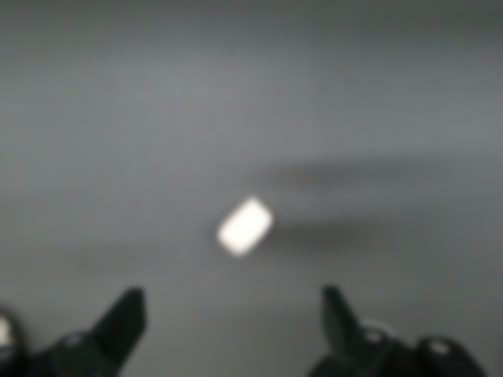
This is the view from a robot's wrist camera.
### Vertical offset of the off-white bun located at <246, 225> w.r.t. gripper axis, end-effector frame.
Up: 0.7 cm.

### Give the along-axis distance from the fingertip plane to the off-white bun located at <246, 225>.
18.6 cm.

